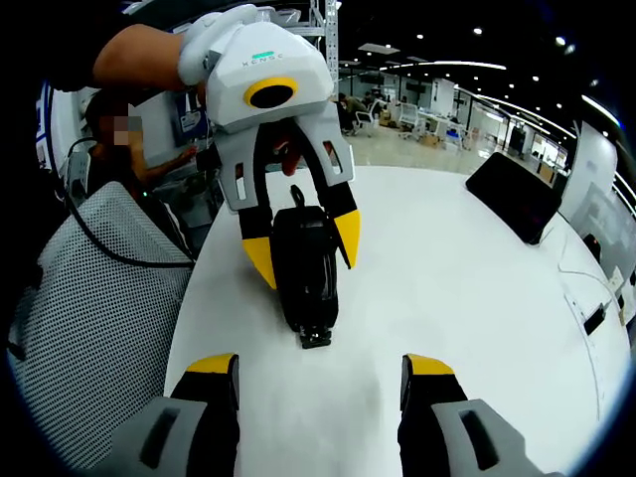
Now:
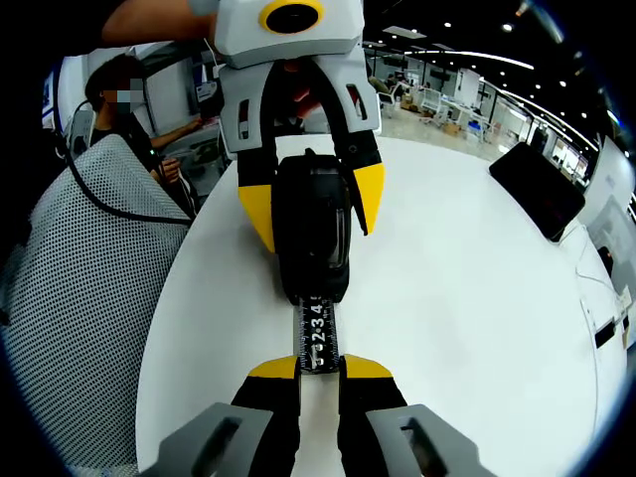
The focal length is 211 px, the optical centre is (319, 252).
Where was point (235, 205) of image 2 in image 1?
[232, 246]
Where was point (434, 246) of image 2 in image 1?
[413, 269]
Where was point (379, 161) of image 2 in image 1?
[355, 208]
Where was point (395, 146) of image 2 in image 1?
[373, 174]
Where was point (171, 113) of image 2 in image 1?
[158, 144]
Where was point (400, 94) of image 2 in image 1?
[378, 111]
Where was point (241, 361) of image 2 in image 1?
[255, 383]
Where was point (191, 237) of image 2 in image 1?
[195, 278]
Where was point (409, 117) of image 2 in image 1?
[389, 134]
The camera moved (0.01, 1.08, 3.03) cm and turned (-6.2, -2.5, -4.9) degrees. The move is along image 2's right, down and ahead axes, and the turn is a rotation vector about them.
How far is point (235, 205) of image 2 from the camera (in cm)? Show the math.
Match in image 1: (232, 246)
Lens distortion: too large to triangulate
Depth by eye ≈ 24.1 cm
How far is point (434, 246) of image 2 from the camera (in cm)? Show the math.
Match in image 1: (413, 269)
Lens distortion: too large to triangulate
Depth by eye ≈ 19.4 cm
